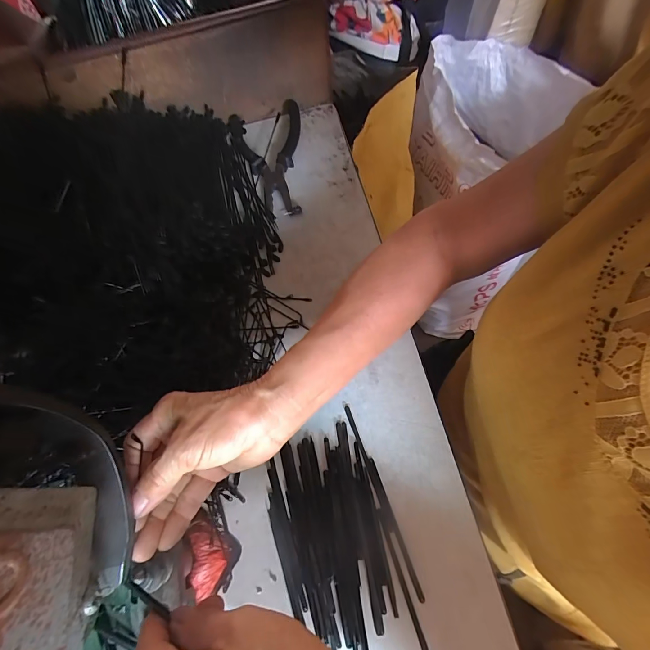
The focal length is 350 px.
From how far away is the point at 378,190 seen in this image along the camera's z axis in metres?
0.56

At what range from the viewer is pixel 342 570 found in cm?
25.7

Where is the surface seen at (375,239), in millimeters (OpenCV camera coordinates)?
(53, -89, 370)

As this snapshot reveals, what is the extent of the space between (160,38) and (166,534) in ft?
1.68

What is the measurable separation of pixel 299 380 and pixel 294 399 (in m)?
0.01

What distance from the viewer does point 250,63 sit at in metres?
0.43

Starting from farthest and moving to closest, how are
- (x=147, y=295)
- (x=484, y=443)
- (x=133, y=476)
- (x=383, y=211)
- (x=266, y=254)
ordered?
(x=383, y=211) → (x=266, y=254) → (x=147, y=295) → (x=484, y=443) → (x=133, y=476)

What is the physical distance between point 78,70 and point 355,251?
1.228 feet

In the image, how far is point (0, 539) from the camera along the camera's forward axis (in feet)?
0.38

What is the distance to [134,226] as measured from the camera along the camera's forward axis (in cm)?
35.5

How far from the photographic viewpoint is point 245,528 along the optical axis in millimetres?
280

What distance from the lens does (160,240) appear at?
1.140ft

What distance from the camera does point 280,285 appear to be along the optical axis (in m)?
0.37

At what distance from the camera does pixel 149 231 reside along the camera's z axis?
1.157 ft

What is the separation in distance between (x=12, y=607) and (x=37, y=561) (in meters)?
0.01

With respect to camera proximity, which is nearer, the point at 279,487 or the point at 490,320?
the point at 490,320

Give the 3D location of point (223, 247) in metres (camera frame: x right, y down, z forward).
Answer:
(-0.109, -0.083, 0.378)

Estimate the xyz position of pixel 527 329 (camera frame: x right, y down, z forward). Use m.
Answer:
(0.125, 0.003, 0.218)

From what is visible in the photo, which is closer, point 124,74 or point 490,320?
point 490,320

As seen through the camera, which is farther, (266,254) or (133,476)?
(266,254)

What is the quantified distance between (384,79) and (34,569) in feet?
2.50

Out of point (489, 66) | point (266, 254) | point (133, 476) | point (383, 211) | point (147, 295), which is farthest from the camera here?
point (489, 66)

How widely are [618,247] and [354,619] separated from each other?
28.2cm
